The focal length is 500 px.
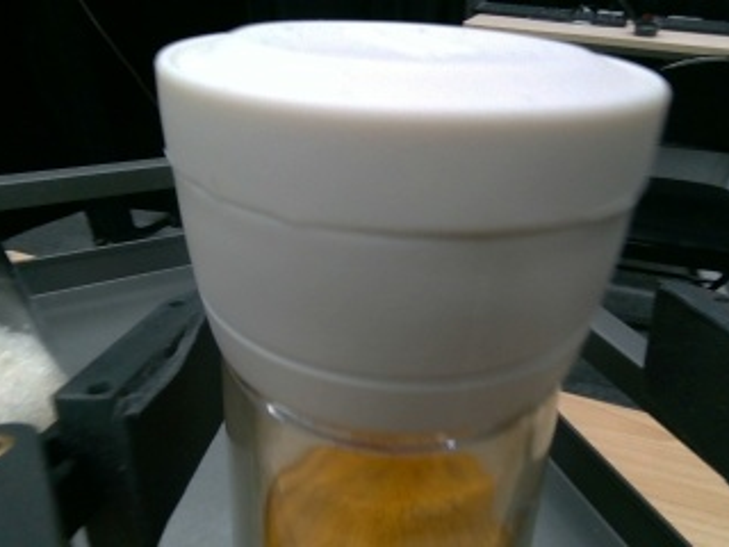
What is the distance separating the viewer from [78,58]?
1082mm

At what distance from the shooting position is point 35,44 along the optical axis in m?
1.054

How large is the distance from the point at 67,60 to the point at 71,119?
127 millimetres

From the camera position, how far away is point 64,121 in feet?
3.743

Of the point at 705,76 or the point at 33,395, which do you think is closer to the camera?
the point at 33,395

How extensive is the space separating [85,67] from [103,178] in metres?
1.068

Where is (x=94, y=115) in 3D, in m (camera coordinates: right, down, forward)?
(-0.608, -0.358, 1.150)

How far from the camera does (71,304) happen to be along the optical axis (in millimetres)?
237

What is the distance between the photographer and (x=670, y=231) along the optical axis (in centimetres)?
114.0

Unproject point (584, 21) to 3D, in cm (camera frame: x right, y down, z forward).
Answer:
(80.0, -91.6, 174.4)

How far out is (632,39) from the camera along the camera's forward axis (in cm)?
149.8

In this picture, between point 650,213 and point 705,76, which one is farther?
point 650,213

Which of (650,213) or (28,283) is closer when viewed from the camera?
(28,283)

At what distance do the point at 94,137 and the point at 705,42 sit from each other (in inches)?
70.47

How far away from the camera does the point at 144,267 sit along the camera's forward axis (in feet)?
0.846

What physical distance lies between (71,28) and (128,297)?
3.562ft

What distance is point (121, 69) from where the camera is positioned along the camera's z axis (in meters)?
1.158

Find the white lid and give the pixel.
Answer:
(408, 215)
